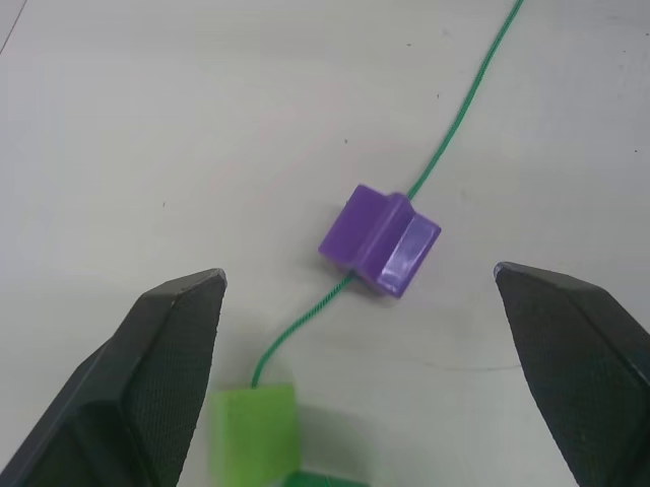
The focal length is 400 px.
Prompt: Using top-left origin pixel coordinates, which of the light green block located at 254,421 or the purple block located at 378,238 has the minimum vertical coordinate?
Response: The purple block.

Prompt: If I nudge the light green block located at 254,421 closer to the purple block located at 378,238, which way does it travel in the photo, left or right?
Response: Right.

